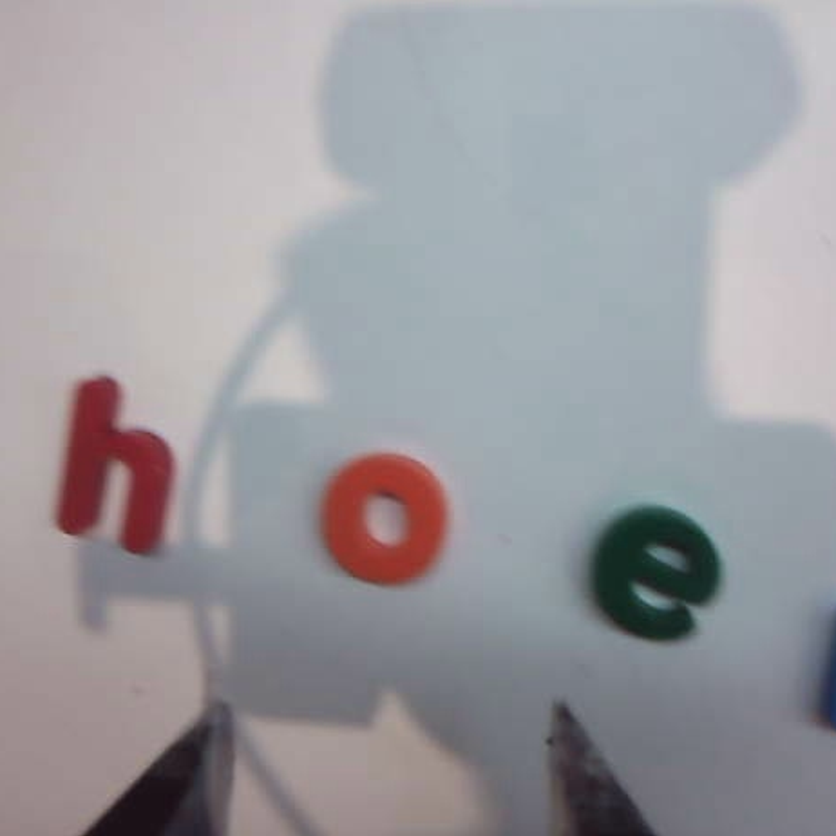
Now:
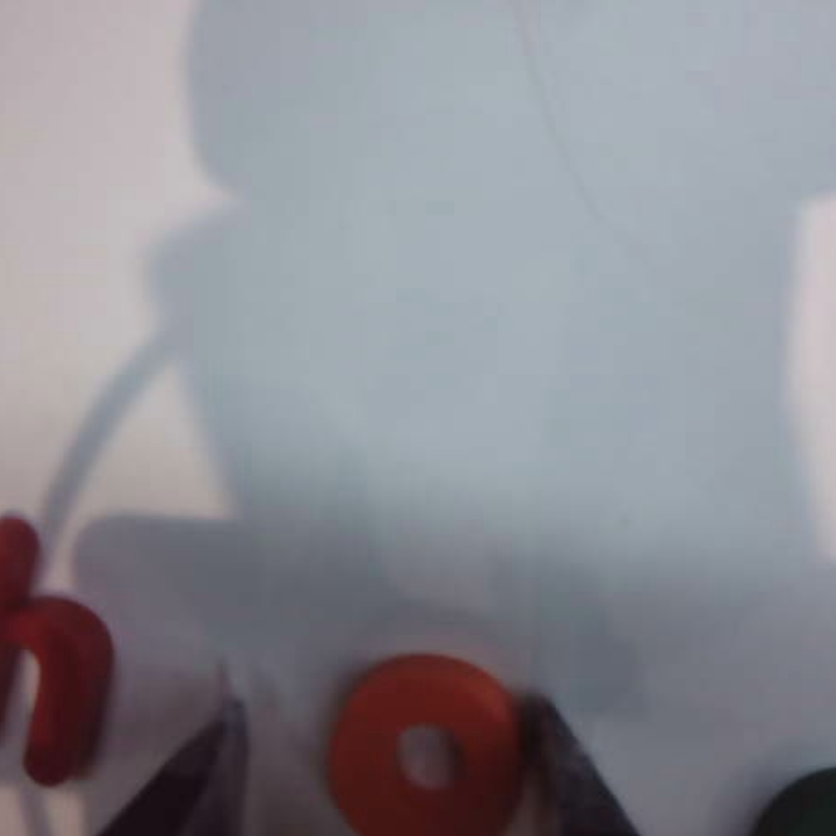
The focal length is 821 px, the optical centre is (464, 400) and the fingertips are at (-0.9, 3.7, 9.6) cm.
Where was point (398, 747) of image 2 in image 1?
[363, 506]
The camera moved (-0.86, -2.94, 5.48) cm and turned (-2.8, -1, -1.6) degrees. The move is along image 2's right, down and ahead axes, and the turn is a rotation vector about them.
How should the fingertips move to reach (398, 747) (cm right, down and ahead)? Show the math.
Match in image 1: (363, 506)
Lens distortion: small
Without the rotation = (363, 506) rotated by (2.8, 1, 1.6) degrees = (376, 463)
Shift in y = 463 - 747 = -284 px
Pixels from centre = 463 - 400 = 63 px
Depth = (focal length · move down - pixels from centre · move ahead) / shift = (821 · (-2.94) - 63 · 5.48) / (-284) = (-2413.74 - 345.24) / (-284) = -2758.98 / (-284) = 9.7 cm
Right of the camera = (x - centre x) · depth / focal length = (398 - 464) · 9.7 / 821 = -0.8 cm
Down from the camera = (y - centre y) · depth / focal length = (747 - 400) · 9.7 / 821 = 4.1 cm
From the fingertips = (right, down, depth) - fingertips = (-0.8, 4.1, 9.7) - (-0.9, 3.7, 9.6) = (0.1, 0.4, 0.1) cm
Would closing now pinch that exact spot? yes
